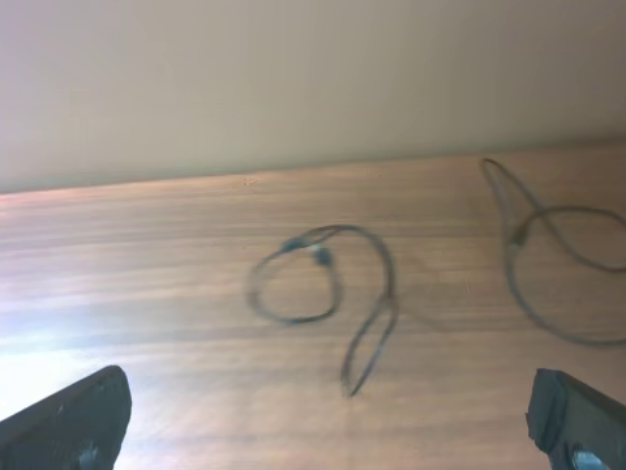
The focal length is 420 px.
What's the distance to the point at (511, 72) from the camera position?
approx. 47.0 centimetres
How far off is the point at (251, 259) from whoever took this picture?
approx. 51.6 centimetres
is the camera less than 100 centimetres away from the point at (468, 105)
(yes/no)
yes
